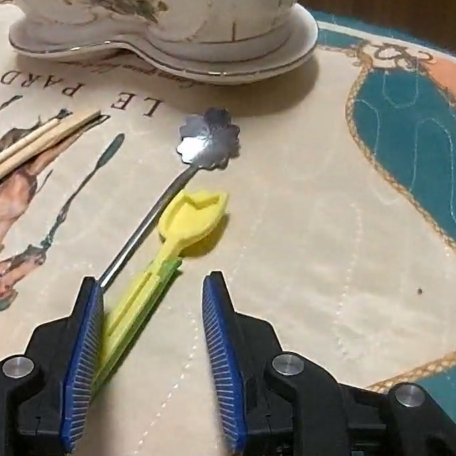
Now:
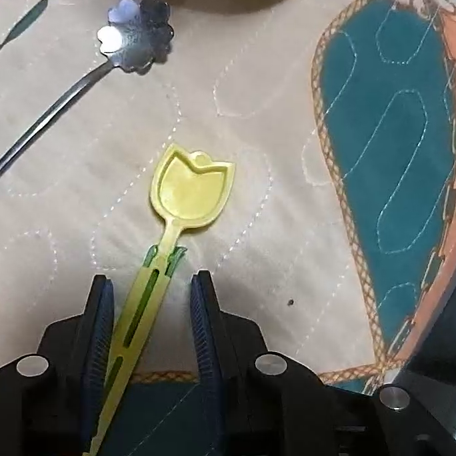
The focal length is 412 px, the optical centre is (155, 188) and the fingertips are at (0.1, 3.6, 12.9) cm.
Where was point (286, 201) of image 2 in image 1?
[376, 221]
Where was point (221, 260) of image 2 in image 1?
[347, 278]
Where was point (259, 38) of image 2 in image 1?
[301, 122]
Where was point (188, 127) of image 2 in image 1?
[274, 195]
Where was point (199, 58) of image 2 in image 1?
[263, 147]
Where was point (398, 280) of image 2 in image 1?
out of view
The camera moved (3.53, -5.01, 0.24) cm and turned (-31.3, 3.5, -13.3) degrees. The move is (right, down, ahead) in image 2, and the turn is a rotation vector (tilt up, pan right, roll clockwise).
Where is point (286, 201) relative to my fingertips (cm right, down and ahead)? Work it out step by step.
Same point in image 1: (376, 221)
Lens distortion: large, but it mostly cancels out here
Without the rotation = (376, 221) rotated by (31.3, -3.5, 13.3) degrees = (373, 39)
Shift in y = 39 - 201 = -162 px
Pixels from centre = 39 - 188 = -149 px
Depth = (focal length · move down - pixels from centre · move ahead) / shift = (412 · (-5.01) - (-149) · 0.24) / (-162) = (-2064.12 - (-35.76)) / (-162) = -2028.36 / (-162) = 12.5 cm
Right of the camera = (x - centre x) · depth / focal length = (286 - 155) · 12.5 / 412 = 4.0 cm
Down from the camera = (y - centre y) · depth / focal length = (201 - 188) · 12.5 / 412 = 0.4 cm
From the fingertips = (right, down, depth) - fingertips = (4.0, 0.4, 12.5) - (0.1, 3.6, 12.9) = (3.9, -3.2, -0.4) cm
Would the fingertips close on that exact spot? no
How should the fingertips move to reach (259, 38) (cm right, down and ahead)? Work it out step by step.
Same point in image 1: (301, 122)
Lens distortion: large, but it mostly cancels out here
Without the rotation = (301, 122) rotated by (31.3, -3.5, 13.3) degrees = (350, -107)
Shift in y = -107 - 38 = -145 px
Pixels from centre = -107 - 188 = -295 px
Depth = (focal length · move down - pixels from centre · move ahead) / shift = (412 · (-5.01) - (-295) · 0.24) / (-145) = (-2064.12 - (-70.8)) / (-145) = -1993.32 / (-145) = 13.7 cm
Right of the camera ≈ 3.7 cm
Down from the camera ≈ -5.4 cm
From the fingertips = (right, down, depth) - fingertips = (3.7, -5.4, 13.7) - (0.1, 3.6, 12.9) = (3.6, -9.0, 0.8) cm
Would the fingertips close on that exact spot? no
